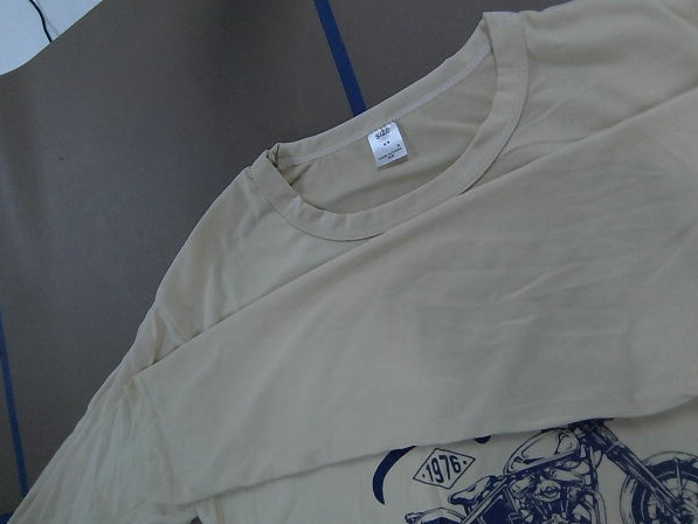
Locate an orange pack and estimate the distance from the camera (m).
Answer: I don't see the orange pack anywhere in the frame.
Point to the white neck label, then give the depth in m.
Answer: column 389, row 144, 0.34 m
